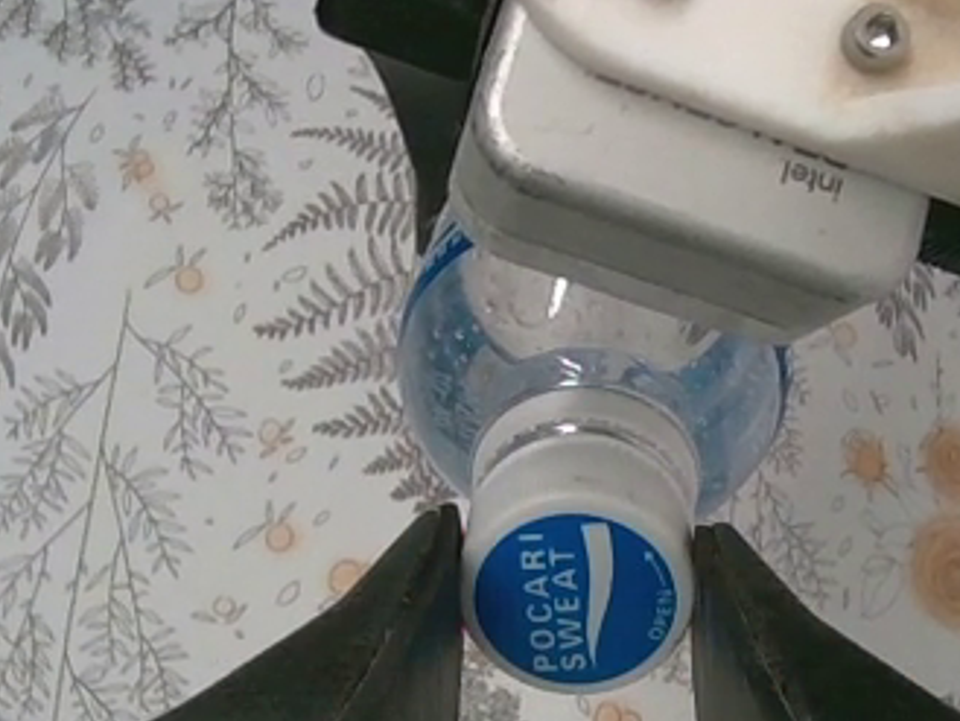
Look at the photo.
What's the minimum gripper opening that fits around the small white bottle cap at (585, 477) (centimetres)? 2.6
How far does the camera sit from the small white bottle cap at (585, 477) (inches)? 5.4
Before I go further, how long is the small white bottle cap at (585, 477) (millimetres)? 38
